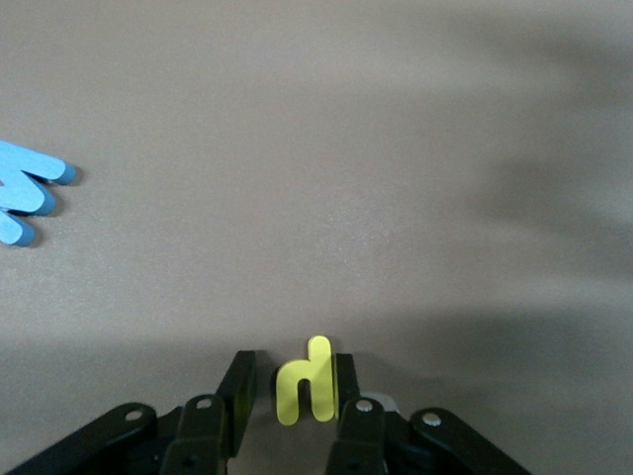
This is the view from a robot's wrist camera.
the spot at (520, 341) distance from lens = 7 in
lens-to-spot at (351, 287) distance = 7 in
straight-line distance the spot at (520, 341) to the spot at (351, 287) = 3 in
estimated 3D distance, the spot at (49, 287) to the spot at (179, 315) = 2 in
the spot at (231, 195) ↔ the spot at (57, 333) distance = 3 in
